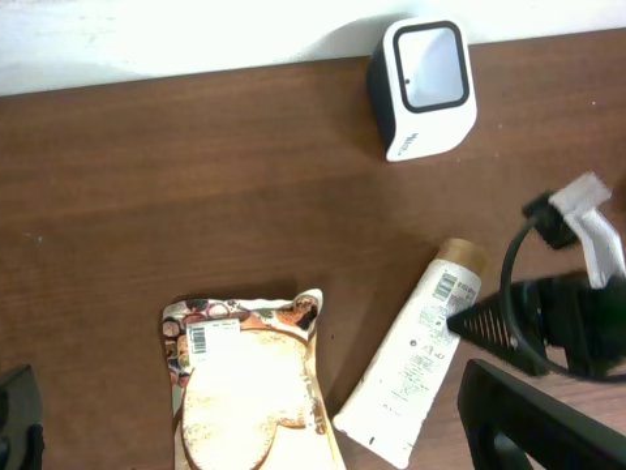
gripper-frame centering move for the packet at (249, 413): 3 millimeters left / 233 millimeters down
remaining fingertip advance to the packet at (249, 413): 196 millimeters
